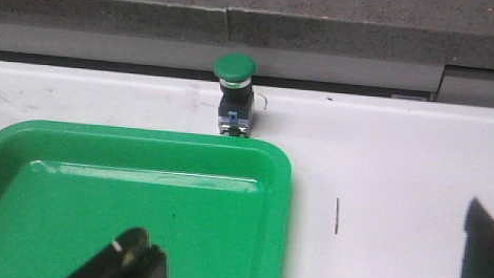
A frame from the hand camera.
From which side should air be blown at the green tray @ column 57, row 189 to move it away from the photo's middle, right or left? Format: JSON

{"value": "right"}

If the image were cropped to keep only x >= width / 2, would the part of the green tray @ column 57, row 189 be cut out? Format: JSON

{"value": "yes"}

